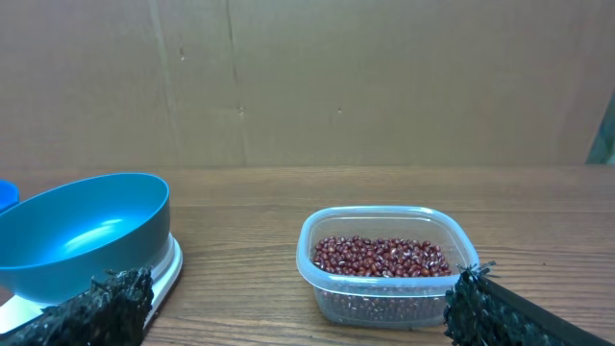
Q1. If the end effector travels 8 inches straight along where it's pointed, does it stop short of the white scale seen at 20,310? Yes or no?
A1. No

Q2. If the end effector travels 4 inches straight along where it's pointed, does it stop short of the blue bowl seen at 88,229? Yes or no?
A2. Yes

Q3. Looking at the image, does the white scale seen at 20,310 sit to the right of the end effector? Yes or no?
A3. No

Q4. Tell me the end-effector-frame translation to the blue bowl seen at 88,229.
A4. In the gripper's frame, the offset from the fingertips to the blue bowl seen at 88,229 is 0.262 meters left, 0.147 meters down and 0.237 meters forward.

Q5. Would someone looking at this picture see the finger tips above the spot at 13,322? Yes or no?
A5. Yes.

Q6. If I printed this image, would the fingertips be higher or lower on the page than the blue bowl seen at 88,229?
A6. In the image, the fingertips appear lower than the blue bowl seen at 88,229.

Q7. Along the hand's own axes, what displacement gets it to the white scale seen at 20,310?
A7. The fingertips will meet the white scale seen at 20,310 after a gripper-frame move of 0.279 meters left, 0.178 meters down and 0.145 meters forward.

